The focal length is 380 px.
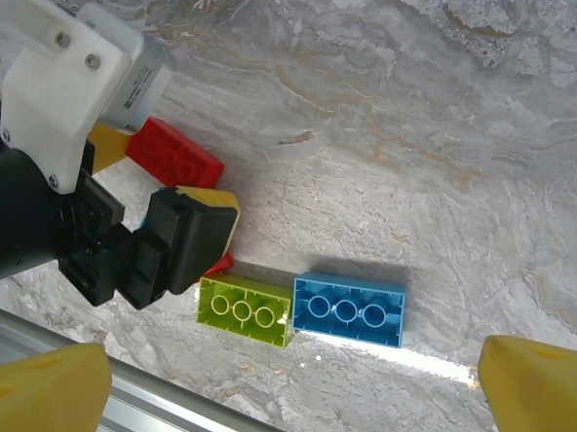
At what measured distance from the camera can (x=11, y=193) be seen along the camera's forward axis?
0.516 ft

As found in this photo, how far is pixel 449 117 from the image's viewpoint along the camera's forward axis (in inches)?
8.43

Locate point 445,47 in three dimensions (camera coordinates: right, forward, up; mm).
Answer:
(89, 213, 96)

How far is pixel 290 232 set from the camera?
251 millimetres

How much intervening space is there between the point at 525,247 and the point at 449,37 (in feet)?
0.41

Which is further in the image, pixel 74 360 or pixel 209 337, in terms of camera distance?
pixel 209 337

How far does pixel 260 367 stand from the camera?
0.26 m

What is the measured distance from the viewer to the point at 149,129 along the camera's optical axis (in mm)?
258

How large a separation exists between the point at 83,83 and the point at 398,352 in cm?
21.7

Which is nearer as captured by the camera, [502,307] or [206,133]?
[502,307]

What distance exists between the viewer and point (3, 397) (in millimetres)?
66

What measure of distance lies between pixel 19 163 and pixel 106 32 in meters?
0.07

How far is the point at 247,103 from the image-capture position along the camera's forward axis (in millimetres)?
257

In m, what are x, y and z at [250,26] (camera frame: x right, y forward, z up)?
(-0.026, 0.254, 0.128)

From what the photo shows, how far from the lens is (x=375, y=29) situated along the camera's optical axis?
0.741 feet

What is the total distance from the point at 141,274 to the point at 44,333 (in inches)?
8.60

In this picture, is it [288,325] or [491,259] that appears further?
[288,325]

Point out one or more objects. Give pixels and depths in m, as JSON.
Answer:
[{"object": "lime green lego", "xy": [245, 310], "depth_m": 0.248}, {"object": "aluminium rail", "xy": [157, 401], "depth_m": 0.299}, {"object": "light blue lego", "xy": [349, 308], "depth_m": 0.224}]
